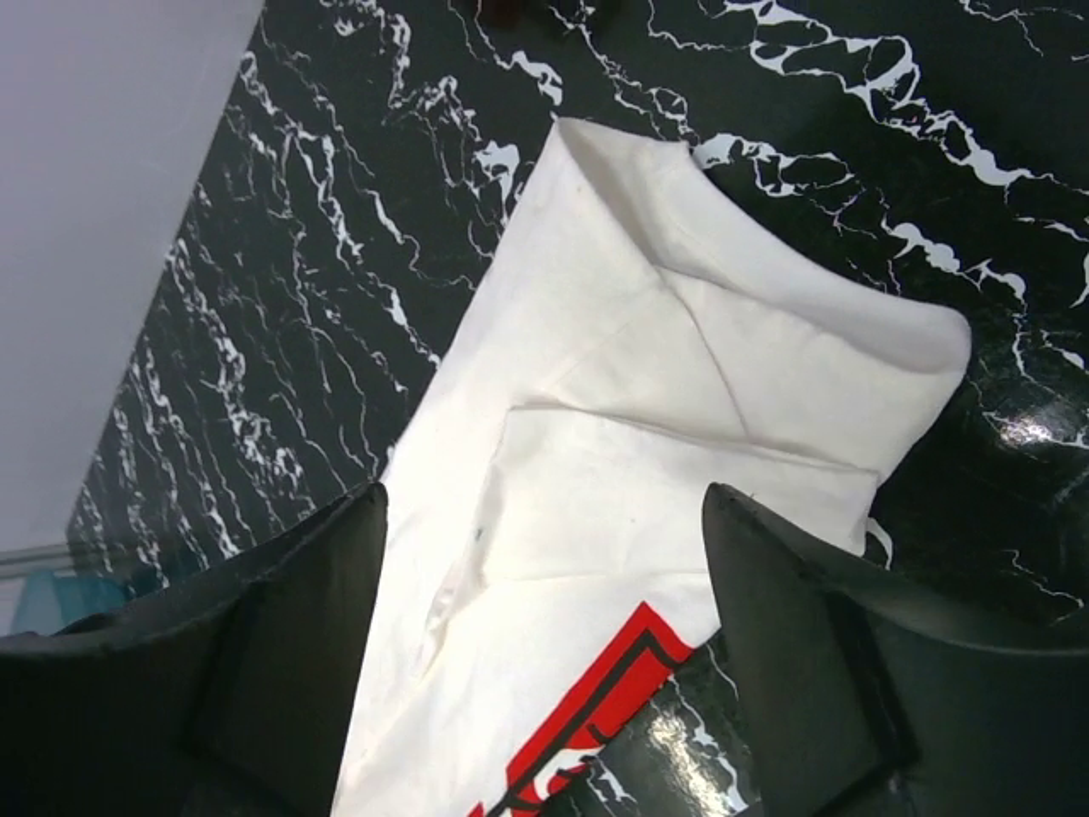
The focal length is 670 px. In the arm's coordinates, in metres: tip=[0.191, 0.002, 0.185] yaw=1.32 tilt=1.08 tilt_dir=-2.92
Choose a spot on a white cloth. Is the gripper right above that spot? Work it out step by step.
White cloth: pixel (649, 353)
Where the gripper would land: (800, 472)
Gap right in the image ≈ -0.076 m
Gap up in the image ≈ 0.056 m
Image right, in the arm's axes = (cos(yaw), sin(yaw)) = (cos(1.32), sin(1.32)) = (0.248, 0.969)
Image up, in the arm's axes = (-sin(yaw), cos(yaw)) = (-0.969, 0.248)
Move = gap right × image right + gap up × image up = -0.076 × (0.248, 0.969) + 0.056 × (-0.969, 0.248) = (-0.073, -0.060) m
Goal = tip + move = (0.191, 0.002) + (-0.073, -0.060) = (0.118, -0.058) m
Distance to move = √((-0.073)² + (-0.060)²) = 0.094 m
Lined up (within 0.02 m)? 0.094 ≥ 0.02, so no
